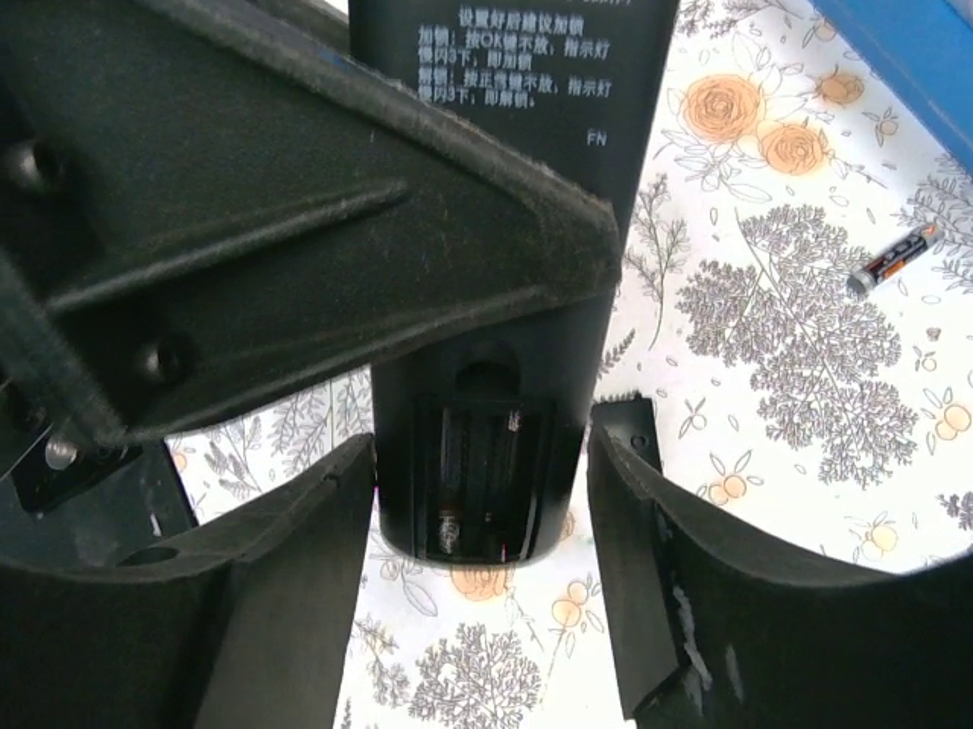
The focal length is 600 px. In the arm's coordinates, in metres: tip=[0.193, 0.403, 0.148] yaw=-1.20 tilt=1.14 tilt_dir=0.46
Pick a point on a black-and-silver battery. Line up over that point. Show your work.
Black-and-silver battery: pixel (900, 254)
Going straight down, the gripper lands at: (481, 447)
Error right in the image ≈ 0.161 m
Error up in the image ≈ 0.095 m
Image right, in the arm's axes = (cos(yaw), sin(yaw)) = (cos(-1.20), sin(-1.20)) = (0.362, -0.932)
Image up, in the arm's axes = (-sin(yaw), cos(yaw)) = (0.932, 0.362)
Move = error right × image right + error up × image up = 0.161 × (0.362, -0.932) + 0.095 × (0.932, 0.362) = (0.147, -0.116) m
Target = tip + move = (0.193, 0.403) + (0.147, -0.116) = (0.340, 0.287) m
Distance to move = √(0.147² + (-0.116)²) = 0.187 m
Lined up already (within 0.02 m)? 0.187 ≥ 0.02, so no
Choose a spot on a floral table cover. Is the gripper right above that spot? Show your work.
Floral table cover: pixel (815, 409)
Going straight down, the gripper lands at: (481, 447)
Error right in the image ≈ 0.122 m
Error up in the image ≈ 0.030 m
Image right, in the arm's axes = (cos(yaw), sin(yaw)) = (cos(-1.20), sin(-1.20)) = (0.362, -0.932)
Image up, in the arm's axes = (-sin(yaw), cos(yaw)) = (0.932, 0.362)
Move = error right × image right + error up × image up = 0.122 × (0.362, -0.932) + 0.030 × (0.932, 0.362) = (0.072, -0.103) m
Target = tip + move = (0.193, 0.403) + (0.072, -0.103) = (0.265, 0.300) m
Distance to move = √(0.072² + (-0.103)²) = 0.126 m
Lined up (within 0.02 m)? 0.126 ≥ 0.02, so no
